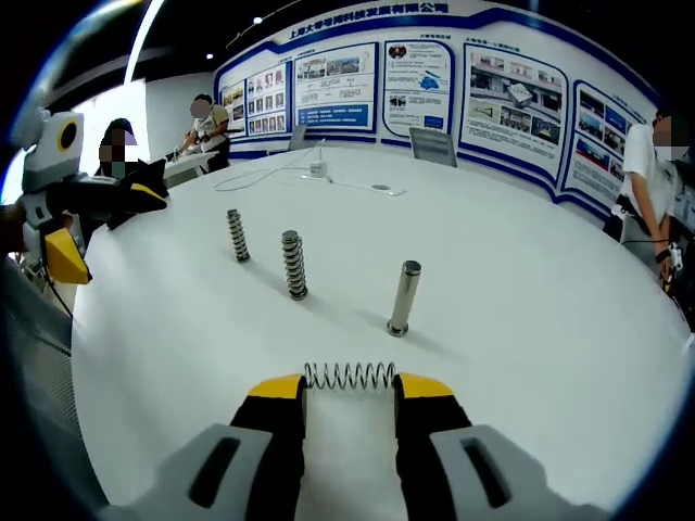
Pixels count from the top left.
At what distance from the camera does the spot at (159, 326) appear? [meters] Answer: 0.147 m
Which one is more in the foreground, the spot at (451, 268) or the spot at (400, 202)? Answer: the spot at (451, 268)
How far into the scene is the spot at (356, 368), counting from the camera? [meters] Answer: 0.133 m
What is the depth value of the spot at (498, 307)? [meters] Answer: 0.183 m
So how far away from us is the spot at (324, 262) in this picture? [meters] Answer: 0.235 m
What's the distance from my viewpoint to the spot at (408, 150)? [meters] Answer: 1.951 m
